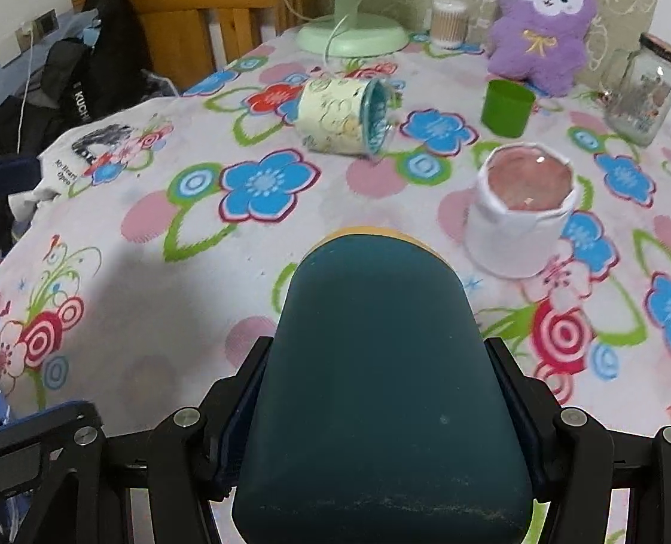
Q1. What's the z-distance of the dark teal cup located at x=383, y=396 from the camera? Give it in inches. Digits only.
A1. 2.8

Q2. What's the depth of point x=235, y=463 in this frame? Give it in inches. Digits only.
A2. 3.0

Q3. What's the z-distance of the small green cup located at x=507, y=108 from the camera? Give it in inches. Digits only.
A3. 12.0

